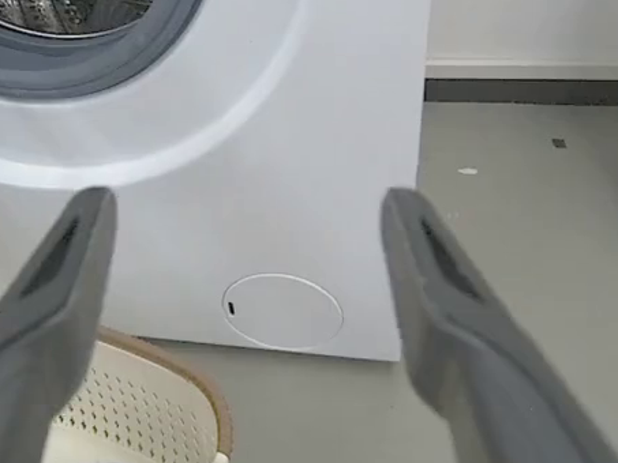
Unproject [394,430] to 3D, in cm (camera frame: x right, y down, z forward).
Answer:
(7.7, 18.3, 65.3)

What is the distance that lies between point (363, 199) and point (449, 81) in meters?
0.54

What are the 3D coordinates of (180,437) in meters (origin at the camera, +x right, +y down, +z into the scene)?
(-0.109, 0.173, 0.576)

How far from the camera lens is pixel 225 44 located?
0.47 meters

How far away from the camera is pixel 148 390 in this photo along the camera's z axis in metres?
0.56

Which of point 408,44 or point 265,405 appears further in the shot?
point 265,405

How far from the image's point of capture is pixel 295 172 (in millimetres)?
517

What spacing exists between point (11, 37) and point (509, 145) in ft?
2.23

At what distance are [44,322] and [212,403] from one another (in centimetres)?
43.7

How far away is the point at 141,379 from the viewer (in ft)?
1.83

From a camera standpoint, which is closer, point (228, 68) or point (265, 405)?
point (228, 68)

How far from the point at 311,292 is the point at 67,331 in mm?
529

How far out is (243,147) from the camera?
19.92 inches

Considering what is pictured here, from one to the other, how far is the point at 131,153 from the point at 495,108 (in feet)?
2.16

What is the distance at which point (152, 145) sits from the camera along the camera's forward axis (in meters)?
0.53

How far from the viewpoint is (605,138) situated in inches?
37.95

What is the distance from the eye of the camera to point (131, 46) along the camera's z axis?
476 mm

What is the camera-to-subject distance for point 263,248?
579mm

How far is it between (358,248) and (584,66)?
58.5cm

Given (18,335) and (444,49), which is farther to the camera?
(444,49)

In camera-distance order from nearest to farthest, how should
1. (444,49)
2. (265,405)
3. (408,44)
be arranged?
(408,44) → (265,405) → (444,49)

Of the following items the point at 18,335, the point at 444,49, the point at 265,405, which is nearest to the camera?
the point at 18,335

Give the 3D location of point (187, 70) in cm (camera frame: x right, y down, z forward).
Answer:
(-9.0, -12.0, 48.4)
